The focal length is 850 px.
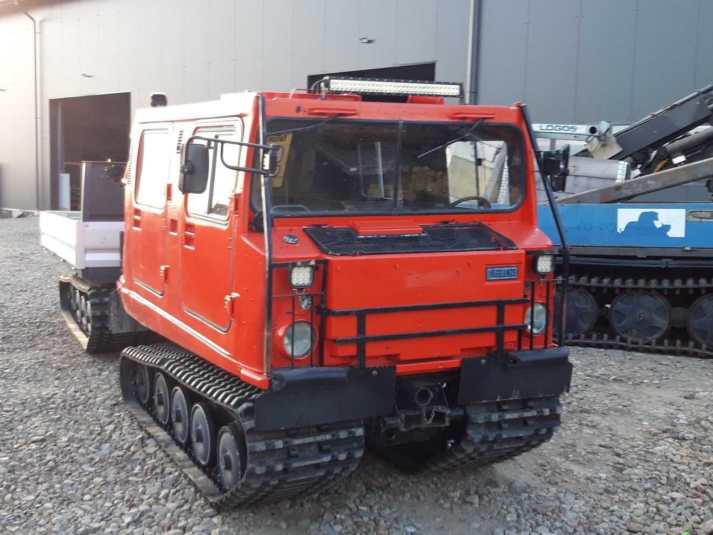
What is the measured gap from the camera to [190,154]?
15.7 ft

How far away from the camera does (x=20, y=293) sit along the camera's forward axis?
11.6m

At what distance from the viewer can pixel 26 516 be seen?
468cm

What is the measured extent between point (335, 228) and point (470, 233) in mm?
831

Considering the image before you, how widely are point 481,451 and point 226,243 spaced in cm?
190

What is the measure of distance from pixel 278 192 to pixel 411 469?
201cm

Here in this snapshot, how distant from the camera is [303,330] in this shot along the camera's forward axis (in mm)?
4395

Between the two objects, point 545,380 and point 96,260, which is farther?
point 96,260

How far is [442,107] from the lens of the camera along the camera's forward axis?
5.18 meters

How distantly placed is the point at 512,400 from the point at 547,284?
0.71m

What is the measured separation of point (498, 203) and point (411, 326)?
1.19 m

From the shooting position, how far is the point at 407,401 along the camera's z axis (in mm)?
4799

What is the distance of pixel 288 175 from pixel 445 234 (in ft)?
3.16

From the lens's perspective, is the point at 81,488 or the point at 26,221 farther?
the point at 26,221

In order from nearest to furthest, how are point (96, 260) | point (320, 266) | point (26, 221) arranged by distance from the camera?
point (320, 266) < point (96, 260) < point (26, 221)

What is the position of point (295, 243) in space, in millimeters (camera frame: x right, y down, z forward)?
(-322, -128, 4501)

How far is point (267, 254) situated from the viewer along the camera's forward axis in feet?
13.8

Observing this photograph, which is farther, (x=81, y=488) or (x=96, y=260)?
(x=96, y=260)

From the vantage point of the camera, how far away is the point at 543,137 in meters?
10.9

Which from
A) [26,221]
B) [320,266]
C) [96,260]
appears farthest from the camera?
[26,221]

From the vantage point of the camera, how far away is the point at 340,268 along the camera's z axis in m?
4.38

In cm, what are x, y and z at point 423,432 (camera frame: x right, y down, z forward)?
(39, 96, 505)

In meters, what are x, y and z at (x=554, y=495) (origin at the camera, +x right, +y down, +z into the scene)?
(1.20, 1.38, 5.29)
